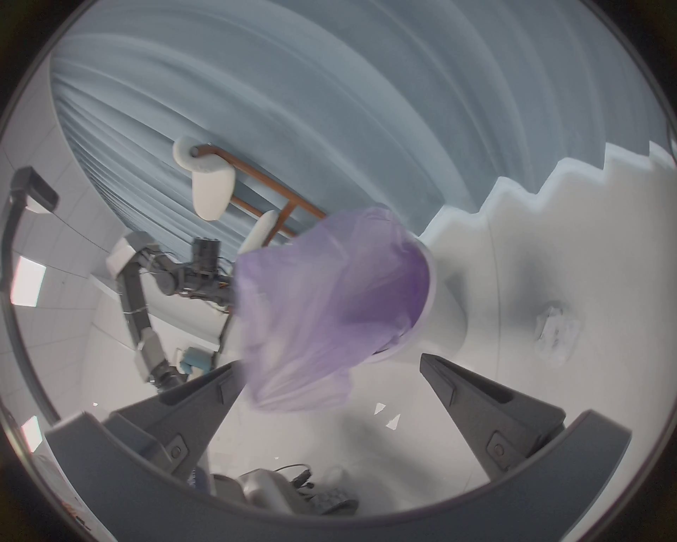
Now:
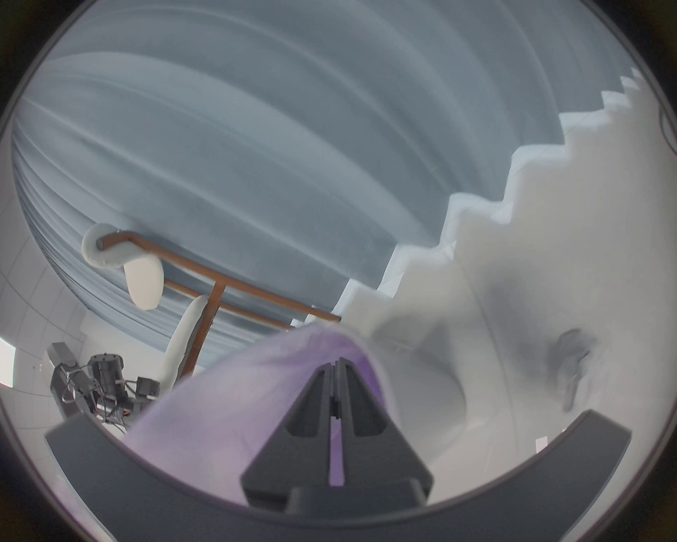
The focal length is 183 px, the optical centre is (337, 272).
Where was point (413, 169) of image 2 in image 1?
[473, 148]
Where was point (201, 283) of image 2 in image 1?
[266, 203]
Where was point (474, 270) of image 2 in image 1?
[499, 239]
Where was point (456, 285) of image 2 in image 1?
[482, 246]
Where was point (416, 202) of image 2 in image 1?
[469, 174]
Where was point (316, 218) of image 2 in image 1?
[388, 166]
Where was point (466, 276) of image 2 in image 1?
[492, 241]
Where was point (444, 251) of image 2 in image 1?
[480, 219]
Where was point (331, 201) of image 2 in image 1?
[403, 156]
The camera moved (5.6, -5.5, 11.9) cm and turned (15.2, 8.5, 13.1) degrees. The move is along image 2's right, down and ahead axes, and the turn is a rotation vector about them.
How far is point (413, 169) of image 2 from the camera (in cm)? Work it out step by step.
In image 1: (473, 148)
Lens distortion: too large to triangulate
Depth: about 29.1 cm
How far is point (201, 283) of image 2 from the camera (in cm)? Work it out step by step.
In image 1: (266, 203)
Lens distortion: too large to triangulate
Depth: about 58.7 cm
